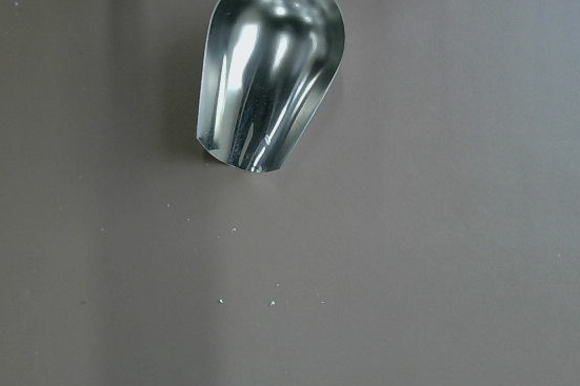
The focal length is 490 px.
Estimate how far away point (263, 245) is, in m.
0.375
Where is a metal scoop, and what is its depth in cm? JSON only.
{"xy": [275, 37], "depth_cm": 34.5}
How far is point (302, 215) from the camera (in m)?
0.375
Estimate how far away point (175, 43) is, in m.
0.382
